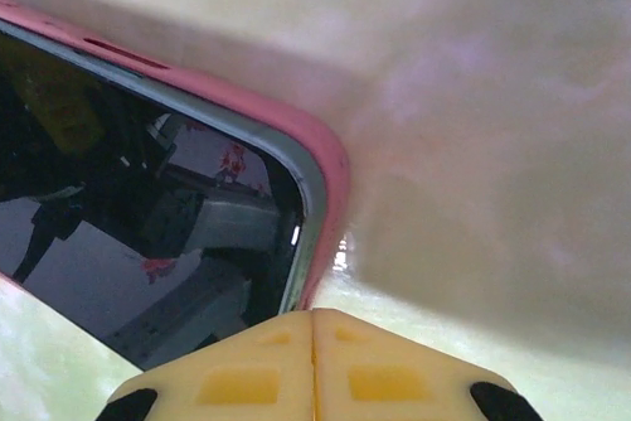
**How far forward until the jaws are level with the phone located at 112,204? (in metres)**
~0.024 metres

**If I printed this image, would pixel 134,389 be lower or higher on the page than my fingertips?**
lower

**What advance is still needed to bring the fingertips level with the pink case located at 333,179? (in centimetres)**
~1.4 centimetres

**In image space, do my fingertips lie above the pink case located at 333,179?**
no

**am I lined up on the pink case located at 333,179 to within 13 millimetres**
no

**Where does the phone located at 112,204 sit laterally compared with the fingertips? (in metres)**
left by 0.045 metres

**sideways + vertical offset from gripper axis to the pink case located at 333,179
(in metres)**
right by 0.004 metres, then up by 0.026 metres

